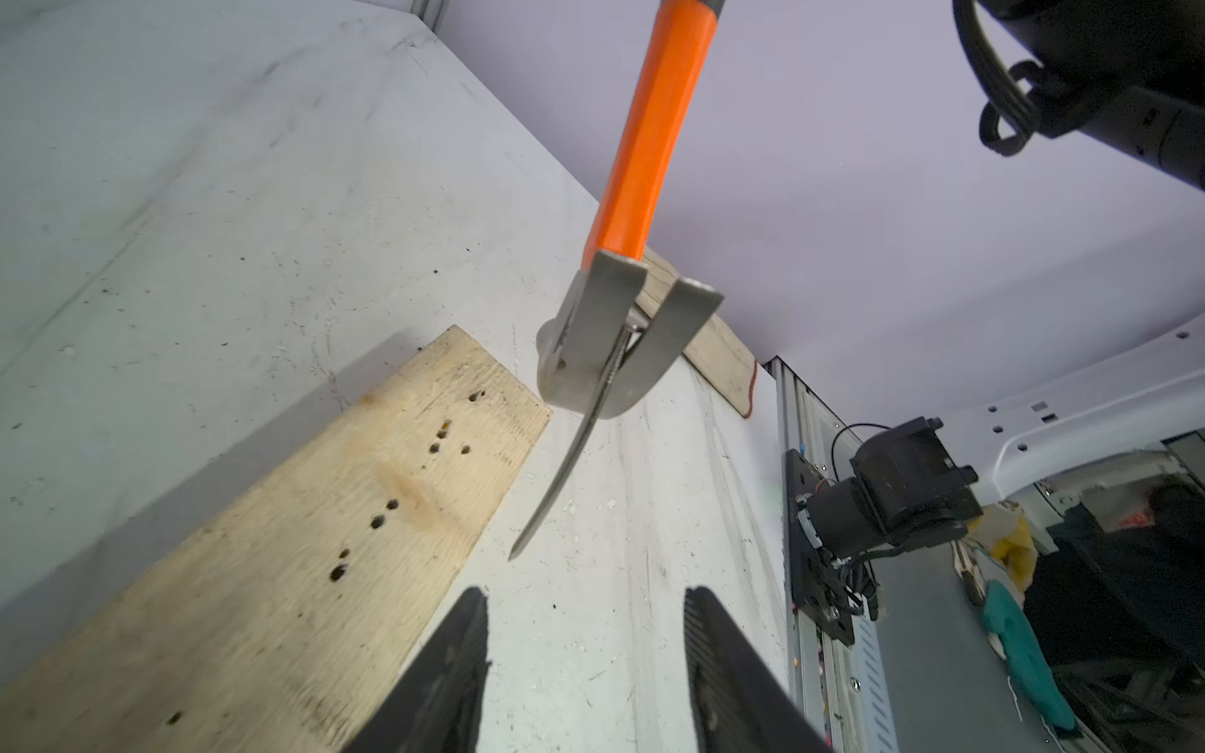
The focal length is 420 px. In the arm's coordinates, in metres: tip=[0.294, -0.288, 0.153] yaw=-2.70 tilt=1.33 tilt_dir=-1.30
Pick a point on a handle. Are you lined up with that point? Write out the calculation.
Handle: pixel (684, 29)
Going straight down, the gripper lands at: (401, 717)
Gap right in the picture ~ -0.030 m (as if seen from straight overhead; perspective puts the point's pixel right of the landing spot)
Gap up in the picture ~ 0.103 m
Picture right, in the arm's axes = (cos(yaw), sin(yaw)) = (cos(-2.70), sin(-2.70)) = (-0.904, -0.427)
Picture up, in the arm's axes = (-sin(yaw), cos(yaw)) = (0.427, -0.904)
Move = gap right * picture right + gap up * picture up = -0.030 * (-0.904, -0.427) + 0.103 * (0.427, -0.904) = (0.071, -0.080) m
Goal = tip + move = (0.294, -0.288) + (0.071, -0.080) = (0.365, -0.368) m
Length of the move = sqrt(0.071**2 + (-0.080)**2) = 0.107 m
Lined up (within 0.02 m)? 0.107 >= 0.02, so no
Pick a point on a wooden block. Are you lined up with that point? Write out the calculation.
Wooden block: pixel (248, 649)
Going straight down, the gripper lands at: (401, 717)
Gap right in the picture ~ -0.062 m
Gap up in the picture ~ 0.005 m
Picture right, in the arm's axes = (cos(yaw), sin(yaw)) = (cos(-2.70), sin(-2.70)) = (-0.904, -0.427)
Picture up, in the arm's axes = (-sin(yaw), cos(yaw)) = (0.427, -0.904)
Move = gap right * picture right + gap up * picture up = -0.062 * (-0.904, -0.427) + 0.005 * (0.427, -0.904) = (0.058, 0.022) m
Goal = tip + move = (0.294, -0.288) + (0.058, 0.022) = (0.352, -0.266) m
Length of the move = sqrt(0.058**2 + 0.022**2) = 0.062 m
Lined up (within 0.02 m)? 0.062 >= 0.02, so no
